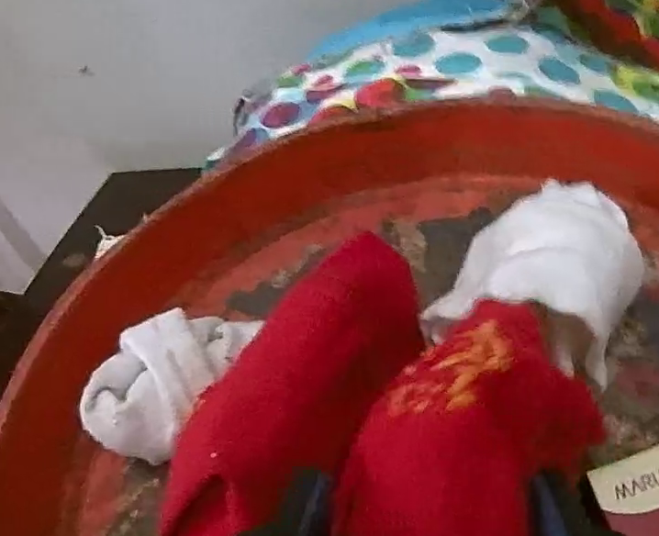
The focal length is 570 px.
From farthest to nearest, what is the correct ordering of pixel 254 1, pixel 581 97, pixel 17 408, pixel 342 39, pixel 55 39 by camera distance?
pixel 55 39 > pixel 254 1 > pixel 342 39 > pixel 581 97 > pixel 17 408

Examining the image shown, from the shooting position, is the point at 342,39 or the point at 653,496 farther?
the point at 342,39

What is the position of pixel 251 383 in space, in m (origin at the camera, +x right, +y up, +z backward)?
(-0.021, -0.029, -0.143)

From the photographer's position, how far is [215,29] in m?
0.471

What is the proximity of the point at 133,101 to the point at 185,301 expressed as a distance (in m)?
0.415

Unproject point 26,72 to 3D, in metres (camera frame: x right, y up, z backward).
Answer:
(-0.385, 0.248, -0.602)

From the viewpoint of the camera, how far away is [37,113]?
2.154 ft

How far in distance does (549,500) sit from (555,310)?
0.058 metres

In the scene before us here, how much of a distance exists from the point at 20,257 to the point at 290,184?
39.25 inches

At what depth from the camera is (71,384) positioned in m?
0.214

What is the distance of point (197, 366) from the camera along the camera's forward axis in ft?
0.597

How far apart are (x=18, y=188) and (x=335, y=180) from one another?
2.551 feet

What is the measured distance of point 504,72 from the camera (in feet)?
0.889

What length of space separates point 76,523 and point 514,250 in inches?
7.49

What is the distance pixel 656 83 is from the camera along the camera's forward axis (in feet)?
0.903

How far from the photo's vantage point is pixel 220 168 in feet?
0.820

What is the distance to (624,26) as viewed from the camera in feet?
0.955

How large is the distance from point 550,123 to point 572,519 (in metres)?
0.183

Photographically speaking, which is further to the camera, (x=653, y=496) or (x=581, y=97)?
(x=581, y=97)

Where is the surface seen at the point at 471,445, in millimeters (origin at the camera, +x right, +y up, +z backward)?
(27, -35, -103)

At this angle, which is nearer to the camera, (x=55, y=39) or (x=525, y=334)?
(x=525, y=334)

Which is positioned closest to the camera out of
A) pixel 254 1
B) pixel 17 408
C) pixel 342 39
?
pixel 17 408

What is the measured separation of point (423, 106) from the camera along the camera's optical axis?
243 mm
